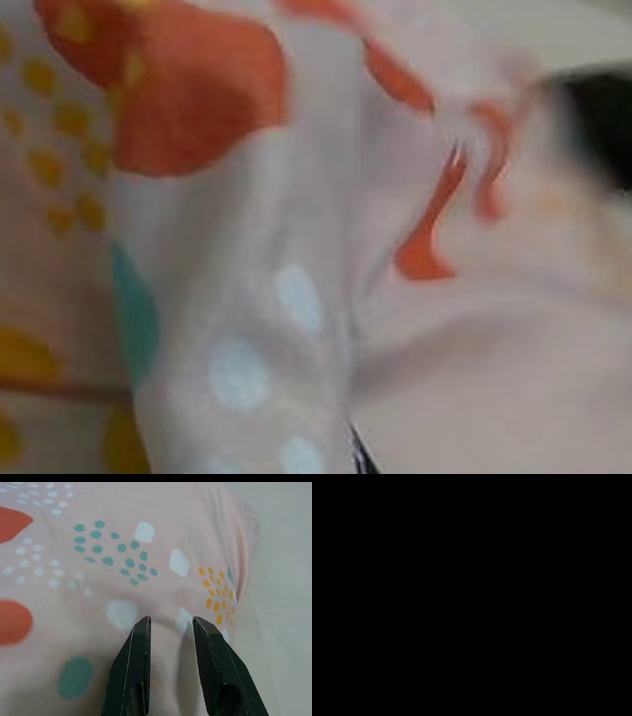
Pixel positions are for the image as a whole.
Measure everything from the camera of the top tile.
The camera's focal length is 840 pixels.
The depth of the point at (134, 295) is 0.079 m.
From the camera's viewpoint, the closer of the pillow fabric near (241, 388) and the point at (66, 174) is the pillow fabric near (241, 388).
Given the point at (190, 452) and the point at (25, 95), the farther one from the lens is the point at (25, 95).
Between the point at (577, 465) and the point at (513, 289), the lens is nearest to the point at (577, 465).
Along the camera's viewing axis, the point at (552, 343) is 0.158 m out.
